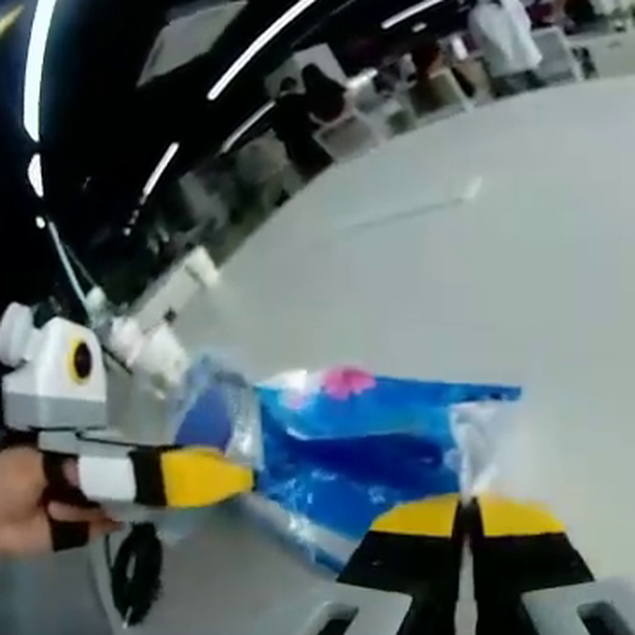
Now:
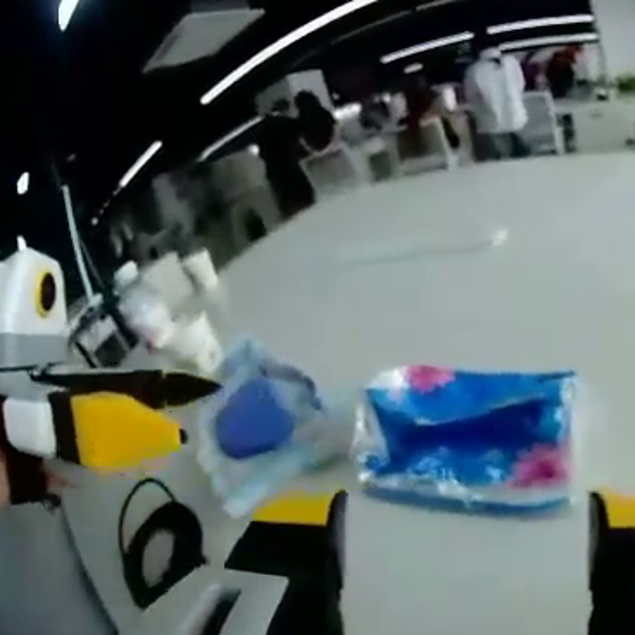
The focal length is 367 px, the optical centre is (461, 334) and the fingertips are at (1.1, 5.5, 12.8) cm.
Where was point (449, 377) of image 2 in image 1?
[370, 382]
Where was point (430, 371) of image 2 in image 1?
[353, 375]
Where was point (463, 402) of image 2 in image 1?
[375, 413]
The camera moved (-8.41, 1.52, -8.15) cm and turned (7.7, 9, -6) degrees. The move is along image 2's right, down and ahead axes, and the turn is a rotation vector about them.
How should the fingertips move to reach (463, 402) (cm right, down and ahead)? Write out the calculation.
In image 1: (375, 413)
Lens distortion: small
Corrected for the turn = (375, 413) rotated by (-7.7, -9, 6) degrees = (295, 459)
Parallax in x = 295 − 463 = -168 px
Pixels from centre = 295 − 461 = -166 px
Depth = (focal length × move right − pixels from centre × move ahead) ÷ parallax = (367 × (-8.41) − (-166) × (-8.15)) ÷ (-168) = (-3086.47 − 1352.9) ÷ (-168) = -4439.37 ÷ (-168) = 26.4 cm
Right of the camera = (x − centre x) × depth ÷ focal length = (463 − 461) × 26.4 ÷ 367 = 0.1 cm
Down from the camera = (y − centre y) × depth ÷ focal length = (402 − 334) × 26.4 ÷ 367 = 4.9 cm
Offset = (right, down, depth) − fingertips = (0.1, 4.9, 26.4) − (1.1, 5.5, 12.8) = (-1.0, -0.6, 13.6) cm
Is that point where the fingertips would close? no
